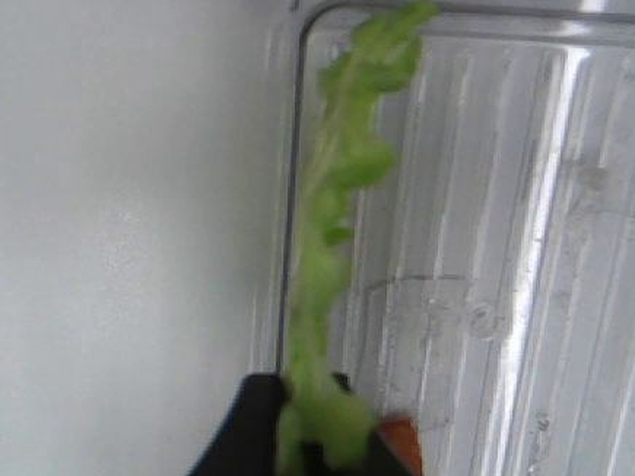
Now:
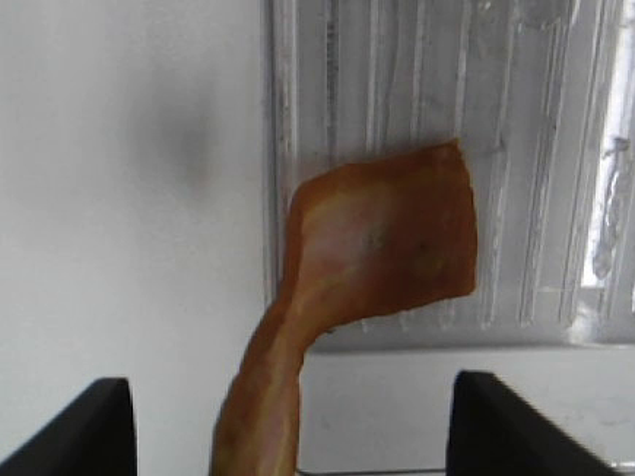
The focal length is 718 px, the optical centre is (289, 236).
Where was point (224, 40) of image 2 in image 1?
[225, 336]
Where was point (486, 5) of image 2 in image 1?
[439, 319]
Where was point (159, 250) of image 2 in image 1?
out of view
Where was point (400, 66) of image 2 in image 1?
[368, 360]
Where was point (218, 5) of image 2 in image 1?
[223, 311]
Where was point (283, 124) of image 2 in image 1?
hidden
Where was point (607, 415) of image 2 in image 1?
out of view
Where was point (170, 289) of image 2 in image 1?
out of view
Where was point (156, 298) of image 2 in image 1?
out of view
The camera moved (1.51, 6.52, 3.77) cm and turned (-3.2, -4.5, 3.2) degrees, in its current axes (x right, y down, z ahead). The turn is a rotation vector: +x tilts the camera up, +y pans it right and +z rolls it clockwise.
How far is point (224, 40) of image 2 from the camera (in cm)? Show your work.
Match in image 1: (225, 336)
Lens distortion: small
Without the rotation = (225, 336) rotated by (3.2, 4.5, -3.2) degrees = (286, 297)
Disparity in y = 297 − 40 = 257 px
Pixels from centre = 297 − 236 = 61 px
Depth = (focal length × move down − pixels from centre × move ahead) / disparity = (718 × 6.52 − 61 × 3.77) / 257 = (4681.36 − 229.97) / 257 = 4451.39 / 257 = 17.3 cm
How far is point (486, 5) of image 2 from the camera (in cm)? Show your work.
Match in image 1: (439, 319)
Lens distortion: small
Without the rotation = (439, 319) rotated by (3.2, 4.5, -3.2) degrees = (501, 270)
Disparity in y = 270 − 5 = 265 px
Pixels from centre = 270 − 236 = 34 px
Depth = (focal length × move down − pixels from centre × move ahead) / disparity = (718 × 6.52 − 34 × 3.77) / 265 = (4681.36 − 128.18) / 265 = 4553.18 / 265 = 17.2 cm
